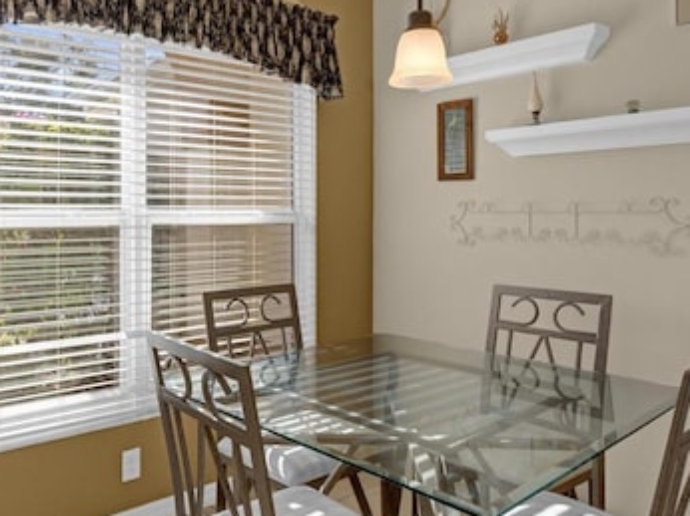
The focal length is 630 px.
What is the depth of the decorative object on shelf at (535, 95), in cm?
268.9
